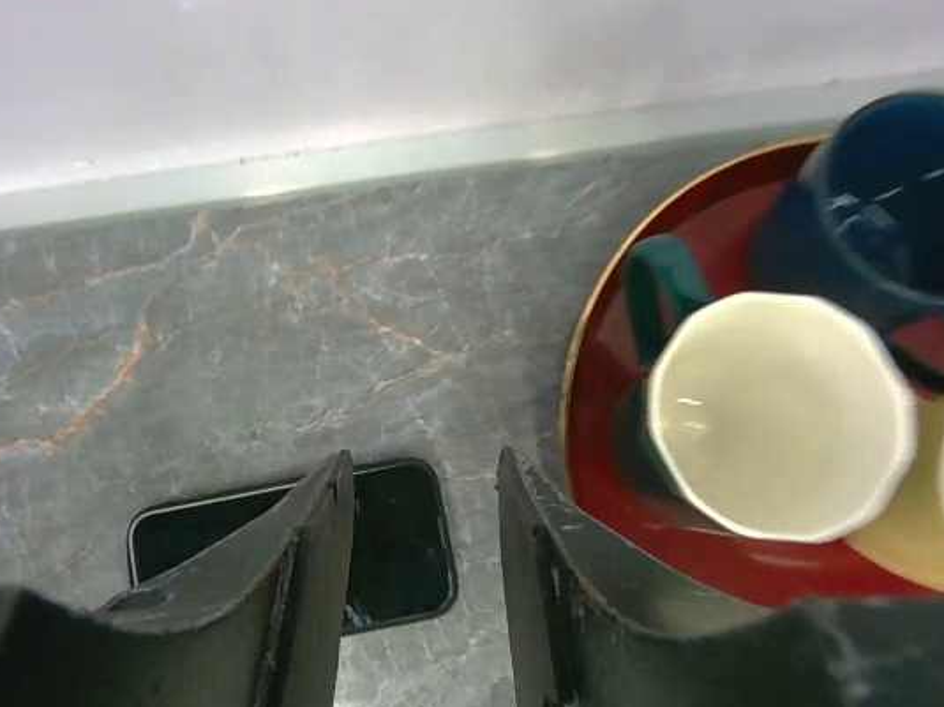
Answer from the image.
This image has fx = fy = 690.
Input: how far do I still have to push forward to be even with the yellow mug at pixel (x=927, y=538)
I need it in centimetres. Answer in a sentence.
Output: Counting only the direction the gripper points, the yellow mug at pixel (x=927, y=538) is ahead of the jaw tips by 3.1cm.
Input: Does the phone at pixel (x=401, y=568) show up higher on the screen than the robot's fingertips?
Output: No.
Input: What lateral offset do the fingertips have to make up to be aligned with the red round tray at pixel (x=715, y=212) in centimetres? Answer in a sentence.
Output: In the left-right direction, the red round tray at pixel (x=715, y=212) is displaced from the claw by 14.6cm right.
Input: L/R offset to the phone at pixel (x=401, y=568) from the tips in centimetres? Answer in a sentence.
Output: The left/right gap between the gripper fingers and the phone at pixel (x=401, y=568) measures 1.3cm left.
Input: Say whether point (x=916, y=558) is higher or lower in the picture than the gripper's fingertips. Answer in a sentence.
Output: In the picture, point (x=916, y=558) appears lower than the gripper's fingertips.
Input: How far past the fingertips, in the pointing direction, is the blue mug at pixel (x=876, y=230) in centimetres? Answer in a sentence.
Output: The remaining forward travel before the fingers are even with the blue mug at pixel (x=876, y=230) is 18.6cm.
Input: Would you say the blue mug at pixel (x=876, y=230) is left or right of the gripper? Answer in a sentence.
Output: Measured against the claw, the blue mug at pixel (x=876, y=230) lies right.
